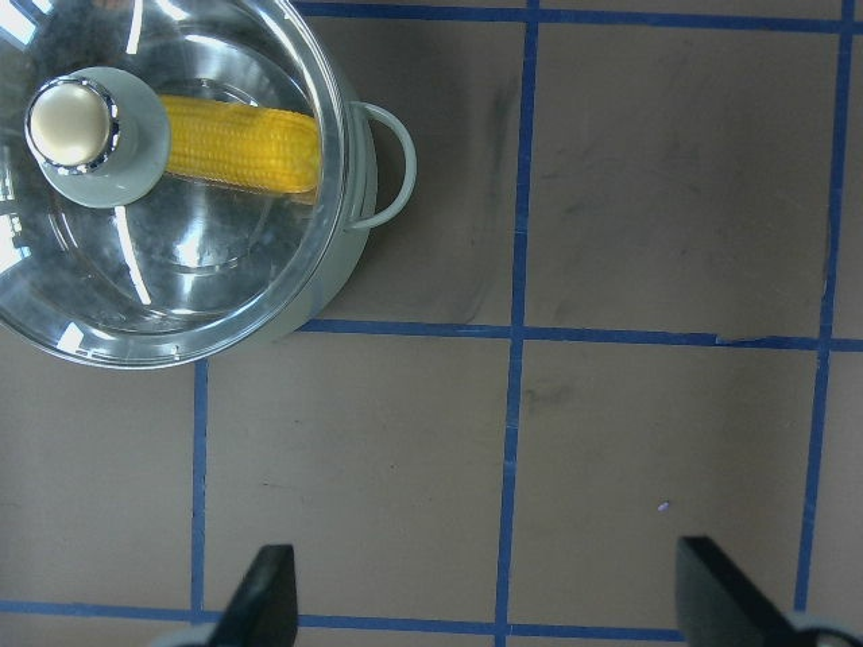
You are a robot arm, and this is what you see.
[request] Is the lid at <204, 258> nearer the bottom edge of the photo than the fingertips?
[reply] No.
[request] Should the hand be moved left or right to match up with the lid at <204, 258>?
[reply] Left.
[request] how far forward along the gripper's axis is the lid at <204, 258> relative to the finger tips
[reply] 0.279 m.
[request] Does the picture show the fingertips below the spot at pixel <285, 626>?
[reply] No.
